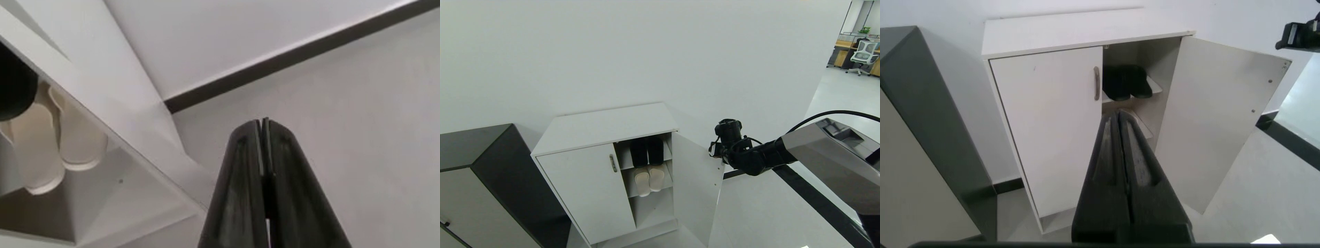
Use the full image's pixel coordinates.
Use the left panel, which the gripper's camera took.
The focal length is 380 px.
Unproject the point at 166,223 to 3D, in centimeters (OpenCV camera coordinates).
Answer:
(-13.2, 24.9, 92.7)

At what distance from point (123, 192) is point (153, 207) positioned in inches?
3.13

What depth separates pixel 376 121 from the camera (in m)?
0.95

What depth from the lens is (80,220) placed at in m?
0.87

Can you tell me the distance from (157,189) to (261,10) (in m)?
0.48

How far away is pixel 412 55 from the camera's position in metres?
0.99

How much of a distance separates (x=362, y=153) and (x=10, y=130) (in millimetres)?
774

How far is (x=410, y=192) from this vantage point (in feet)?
2.93

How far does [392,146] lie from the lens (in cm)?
93.0

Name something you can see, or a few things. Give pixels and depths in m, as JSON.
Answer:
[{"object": "floor", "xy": [421, 233], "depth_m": 0.862}]

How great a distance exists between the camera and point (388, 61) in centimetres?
99.1

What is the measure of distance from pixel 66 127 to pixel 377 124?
0.73 metres

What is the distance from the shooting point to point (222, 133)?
3.229 feet

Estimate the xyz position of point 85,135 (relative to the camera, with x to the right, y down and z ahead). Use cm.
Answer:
(-23.1, 2.2, 65.4)

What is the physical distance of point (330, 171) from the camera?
929 mm
